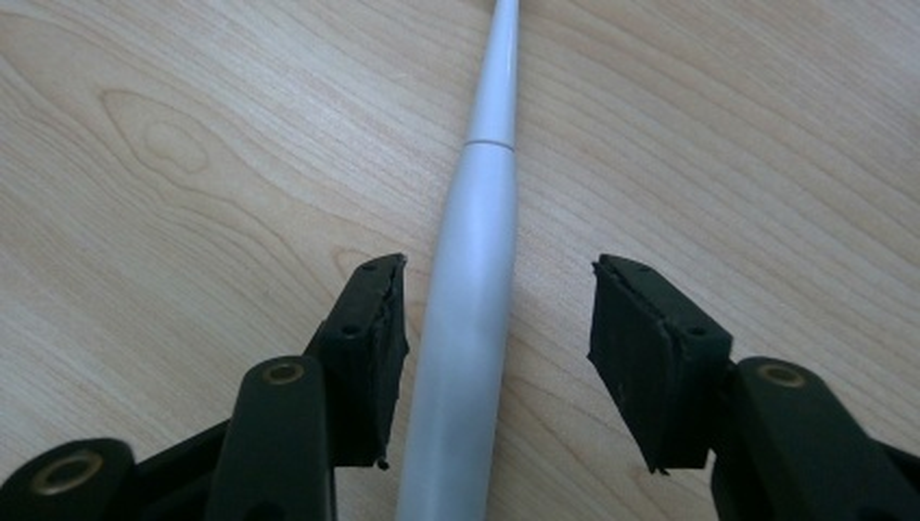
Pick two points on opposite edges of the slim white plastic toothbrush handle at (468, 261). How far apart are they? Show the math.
Real size ≈ 2.3 cm
Edge pixels: (436, 257), (513, 267)
Apparent size = sqrt((513 - 436)^2 + (267 - 257)^2) = 78 px
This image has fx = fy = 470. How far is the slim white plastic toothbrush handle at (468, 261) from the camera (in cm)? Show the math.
Distance = focal length * real size / apparent size = 470 * 2.3 / 78 = 13.9 cm
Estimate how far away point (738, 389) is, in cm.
6.6
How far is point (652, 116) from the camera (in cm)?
15.8
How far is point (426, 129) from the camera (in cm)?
15.7
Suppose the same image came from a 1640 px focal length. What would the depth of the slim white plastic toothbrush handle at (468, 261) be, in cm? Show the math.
Distance = focal length * real size / apparent size = 1640 * 2.3 / 78 = 48.4 cm
